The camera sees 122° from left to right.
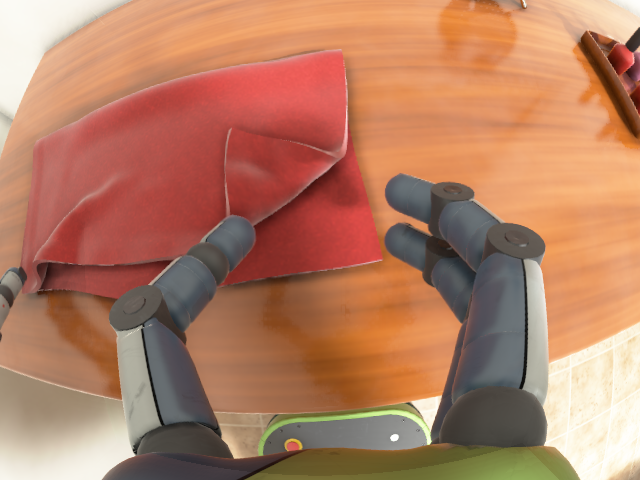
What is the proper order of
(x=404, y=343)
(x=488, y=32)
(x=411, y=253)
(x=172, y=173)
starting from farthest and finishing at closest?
(x=488, y=32) → (x=172, y=173) → (x=404, y=343) → (x=411, y=253)

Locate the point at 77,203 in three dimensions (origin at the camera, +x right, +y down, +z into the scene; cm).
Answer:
(-19.5, -2.9, 18.5)

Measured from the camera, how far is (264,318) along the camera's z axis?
0.541 feet

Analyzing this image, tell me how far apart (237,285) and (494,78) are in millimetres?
247

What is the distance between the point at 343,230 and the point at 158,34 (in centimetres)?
29.1

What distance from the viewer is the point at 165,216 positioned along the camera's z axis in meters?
0.174

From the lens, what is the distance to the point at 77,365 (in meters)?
0.166

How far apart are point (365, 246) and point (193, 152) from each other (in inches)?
5.02

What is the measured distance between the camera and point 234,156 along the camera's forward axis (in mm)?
151

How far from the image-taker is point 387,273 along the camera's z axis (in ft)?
0.541

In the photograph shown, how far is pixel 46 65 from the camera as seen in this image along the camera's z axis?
26.6cm

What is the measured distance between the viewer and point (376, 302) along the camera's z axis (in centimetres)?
16.2

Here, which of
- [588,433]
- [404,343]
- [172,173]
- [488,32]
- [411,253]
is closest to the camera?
[411,253]

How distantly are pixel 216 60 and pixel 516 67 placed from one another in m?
0.260

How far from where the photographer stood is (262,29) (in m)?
0.218

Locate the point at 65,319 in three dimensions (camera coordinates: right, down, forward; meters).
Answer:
(-0.206, 0.064, 0.175)

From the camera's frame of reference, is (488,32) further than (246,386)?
Yes

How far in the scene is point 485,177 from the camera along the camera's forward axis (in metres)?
0.172

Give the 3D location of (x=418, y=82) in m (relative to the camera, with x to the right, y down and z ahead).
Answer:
(0.073, -0.116, 0.192)

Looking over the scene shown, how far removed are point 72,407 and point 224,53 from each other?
831mm

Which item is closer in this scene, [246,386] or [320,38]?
[246,386]

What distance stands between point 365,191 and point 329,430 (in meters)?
0.723

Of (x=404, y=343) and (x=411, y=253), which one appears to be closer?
(x=411, y=253)
